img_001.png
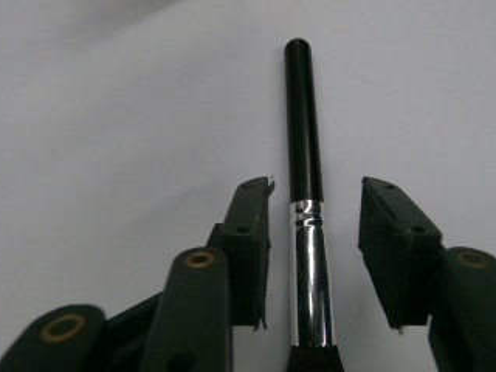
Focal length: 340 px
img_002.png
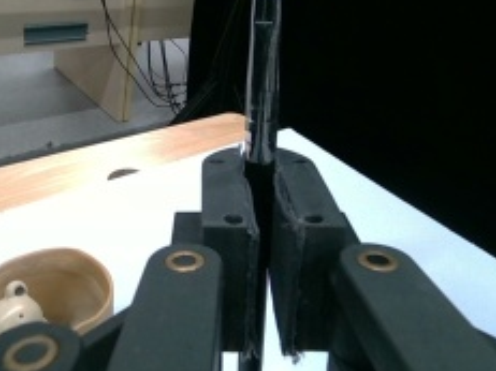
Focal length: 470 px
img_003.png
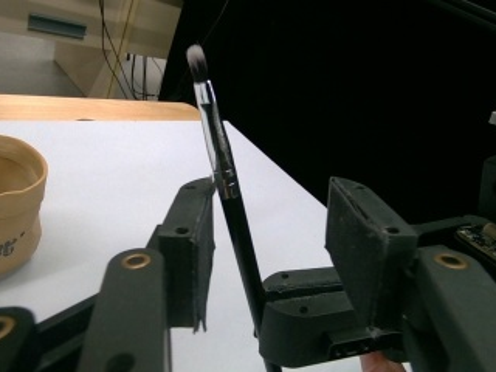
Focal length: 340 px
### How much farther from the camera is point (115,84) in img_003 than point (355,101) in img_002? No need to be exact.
0.33 m

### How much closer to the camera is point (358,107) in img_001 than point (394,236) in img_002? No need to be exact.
0.37 m

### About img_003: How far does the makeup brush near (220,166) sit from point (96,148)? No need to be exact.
0.35 m

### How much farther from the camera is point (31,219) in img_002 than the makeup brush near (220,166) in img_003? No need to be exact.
0.32 m

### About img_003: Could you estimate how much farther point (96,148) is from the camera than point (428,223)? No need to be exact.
0.23 m

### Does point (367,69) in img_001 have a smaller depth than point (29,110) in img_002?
Yes

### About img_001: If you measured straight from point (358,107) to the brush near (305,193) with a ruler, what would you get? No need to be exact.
0.06 m

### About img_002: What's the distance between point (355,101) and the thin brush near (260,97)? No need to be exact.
1.26 m

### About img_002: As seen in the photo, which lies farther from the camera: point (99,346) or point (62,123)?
Point (62,123)

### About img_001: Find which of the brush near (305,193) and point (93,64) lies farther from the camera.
Point (93,64)

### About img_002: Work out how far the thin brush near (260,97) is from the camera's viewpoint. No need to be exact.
0.09 m

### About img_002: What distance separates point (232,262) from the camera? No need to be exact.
0.08 m

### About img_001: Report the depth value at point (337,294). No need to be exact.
0.11 m

